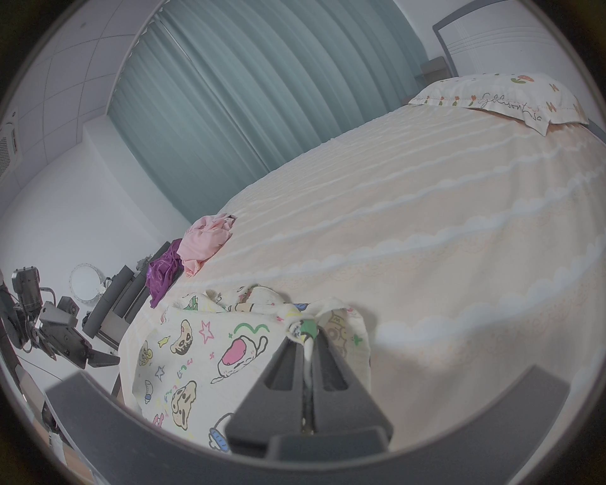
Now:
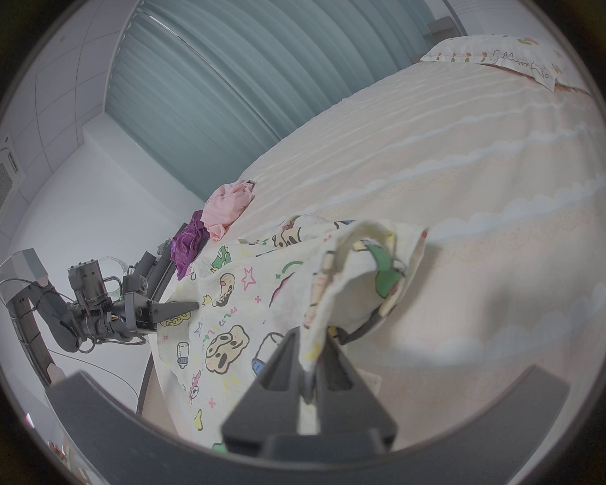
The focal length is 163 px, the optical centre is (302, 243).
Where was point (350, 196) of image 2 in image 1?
[308, 268]
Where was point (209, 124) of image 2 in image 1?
[202, 147]
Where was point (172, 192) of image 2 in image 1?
[158, 208]
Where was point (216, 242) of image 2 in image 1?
[189, 278]
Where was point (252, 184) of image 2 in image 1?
[232, 219]
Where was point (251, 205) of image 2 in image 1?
[227, 244]
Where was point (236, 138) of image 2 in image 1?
[227, 164]
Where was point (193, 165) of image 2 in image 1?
[183, 184]
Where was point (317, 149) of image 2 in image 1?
[295, 196]
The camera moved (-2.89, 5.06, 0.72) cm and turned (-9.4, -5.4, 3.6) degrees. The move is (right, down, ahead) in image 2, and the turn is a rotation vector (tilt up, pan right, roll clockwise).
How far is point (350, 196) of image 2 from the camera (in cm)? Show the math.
Same point in image 1: (308, 268)
Lens distortion: small
Without the rotation = (308, 268) rotated by (9.4, 5.4, -3.6) degrees = (324, 240)
Shift in y = 240 - 196 = 44 px
Pixels from centre = 240 - 243 = -3 px
Depth = (focal length · move down - pixels from centre · move ahead) / shift = (163 · 5.06 - (-3) · 0.72) / 44 = (824.78 - (-2.16)) / 44 = 826.94 / 44 = 18.8 cm
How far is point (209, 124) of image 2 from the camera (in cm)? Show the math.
Same point in image 1: (202, 147)
Lens distortion: too large to triangulate
Depth by eye ≈ 130.9 cm
